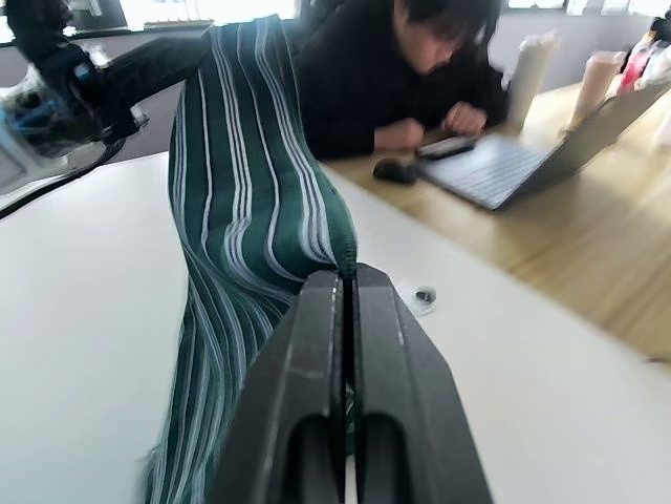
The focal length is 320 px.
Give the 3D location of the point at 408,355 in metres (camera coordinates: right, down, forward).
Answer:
(0.014, 0.017, 0.063)

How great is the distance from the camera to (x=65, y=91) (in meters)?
0.206

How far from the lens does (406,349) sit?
0.209 feet

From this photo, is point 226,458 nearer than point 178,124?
Yes

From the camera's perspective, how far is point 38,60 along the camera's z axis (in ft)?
0.649

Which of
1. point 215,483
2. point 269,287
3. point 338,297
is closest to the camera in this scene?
point 215,483

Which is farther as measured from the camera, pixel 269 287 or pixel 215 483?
pixel 269 287

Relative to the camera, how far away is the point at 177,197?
16.2cm

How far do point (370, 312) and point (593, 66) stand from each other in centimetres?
118.3

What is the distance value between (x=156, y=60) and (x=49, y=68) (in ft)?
0.214

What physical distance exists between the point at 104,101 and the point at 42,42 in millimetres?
47

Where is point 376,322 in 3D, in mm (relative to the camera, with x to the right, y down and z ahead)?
(8, 12, 68)

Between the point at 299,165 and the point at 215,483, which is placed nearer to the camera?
the point at 215,483

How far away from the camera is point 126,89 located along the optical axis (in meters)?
0.218

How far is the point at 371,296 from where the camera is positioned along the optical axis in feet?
0.248

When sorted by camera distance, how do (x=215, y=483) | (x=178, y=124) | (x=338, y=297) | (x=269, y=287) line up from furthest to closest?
(x=178, y=124)
(x=269, y=287)
(x=338, y=297)
(x=215, y=483)

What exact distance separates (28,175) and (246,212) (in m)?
0.215

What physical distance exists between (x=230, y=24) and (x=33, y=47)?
0.454 feet

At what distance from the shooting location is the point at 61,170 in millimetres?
247

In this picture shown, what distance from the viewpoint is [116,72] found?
0.214 m

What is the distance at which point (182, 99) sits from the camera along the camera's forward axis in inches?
6.83

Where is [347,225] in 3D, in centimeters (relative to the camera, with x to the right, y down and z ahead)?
(0.3, -1.5, 11.2)
